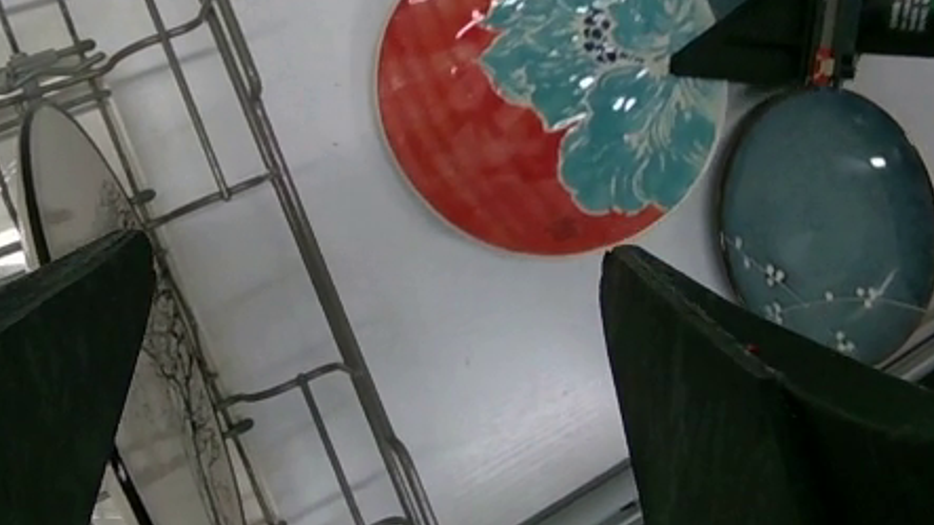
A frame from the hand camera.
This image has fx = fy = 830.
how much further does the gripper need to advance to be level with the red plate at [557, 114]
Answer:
Looks like 10.7 in.
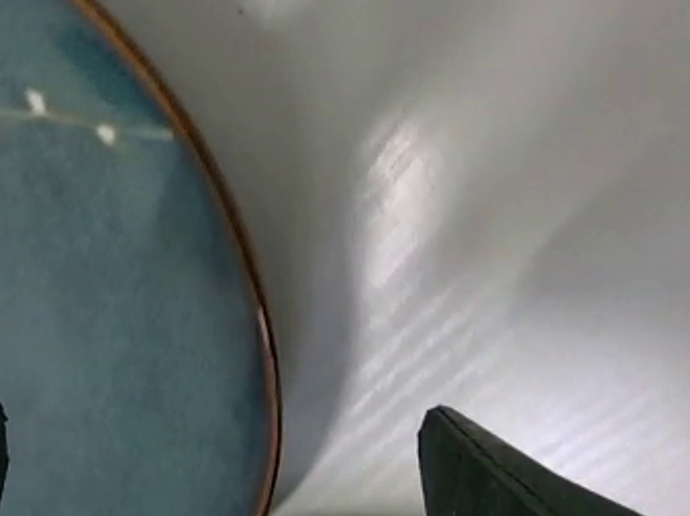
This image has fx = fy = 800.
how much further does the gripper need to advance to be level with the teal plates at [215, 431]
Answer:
Looks like 0.6 in.
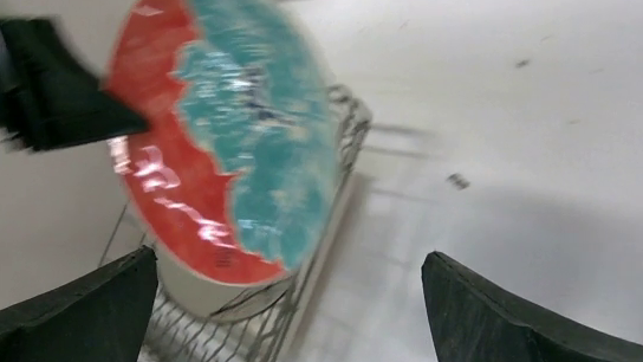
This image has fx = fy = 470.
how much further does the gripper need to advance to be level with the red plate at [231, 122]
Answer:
Looks like 6.2 in.
